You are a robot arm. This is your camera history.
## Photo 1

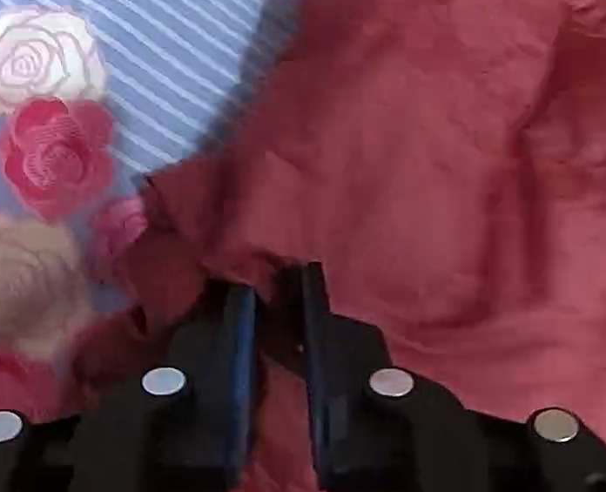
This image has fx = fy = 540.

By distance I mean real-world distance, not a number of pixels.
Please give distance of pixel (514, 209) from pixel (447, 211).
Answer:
About 26 millimetres apart.
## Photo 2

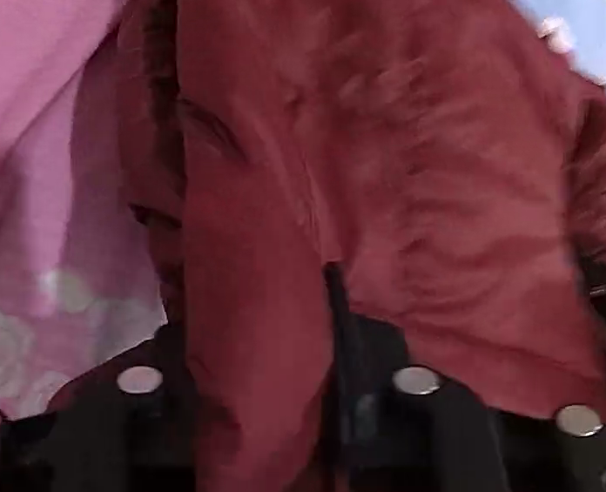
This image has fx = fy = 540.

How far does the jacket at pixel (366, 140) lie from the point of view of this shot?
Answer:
The depth is 182 millimetres.
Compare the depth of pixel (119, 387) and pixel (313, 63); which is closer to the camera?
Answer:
pixel (119, 387)
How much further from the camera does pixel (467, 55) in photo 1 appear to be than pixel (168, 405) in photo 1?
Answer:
About 79 millimetres.
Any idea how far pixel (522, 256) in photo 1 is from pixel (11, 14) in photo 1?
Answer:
My estimate is 166 millimetres.
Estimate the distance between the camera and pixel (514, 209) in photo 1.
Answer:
Close to 156 millimetres.
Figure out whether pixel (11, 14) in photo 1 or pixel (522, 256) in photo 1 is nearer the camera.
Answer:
I'd say pixel (11, 14) in photo 1.
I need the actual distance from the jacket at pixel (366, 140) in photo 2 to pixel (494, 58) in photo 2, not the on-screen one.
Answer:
About 90 millimetres.
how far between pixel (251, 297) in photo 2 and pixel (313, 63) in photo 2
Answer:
I'd say 108 millimetres.
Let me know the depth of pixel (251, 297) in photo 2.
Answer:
93 millimetres.
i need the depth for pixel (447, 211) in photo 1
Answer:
I'd say 147 millimetres.
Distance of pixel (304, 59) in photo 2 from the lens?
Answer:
It's 171 millimetres away.
